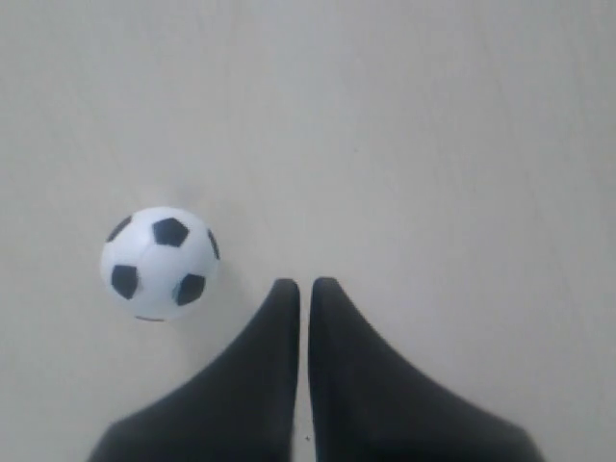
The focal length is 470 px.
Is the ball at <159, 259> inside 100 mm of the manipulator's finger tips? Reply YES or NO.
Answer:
YES
